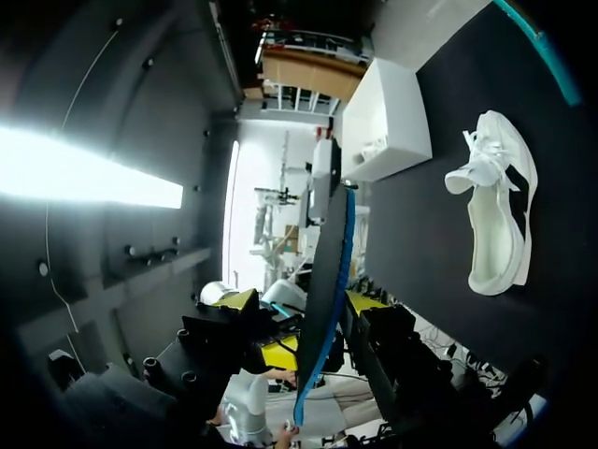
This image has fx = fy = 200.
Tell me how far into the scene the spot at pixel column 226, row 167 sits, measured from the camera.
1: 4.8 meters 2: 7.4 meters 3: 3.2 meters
1
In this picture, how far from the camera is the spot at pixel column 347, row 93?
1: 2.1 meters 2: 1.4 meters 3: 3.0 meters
3
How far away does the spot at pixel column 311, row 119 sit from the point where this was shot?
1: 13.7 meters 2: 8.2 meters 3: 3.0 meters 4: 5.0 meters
4
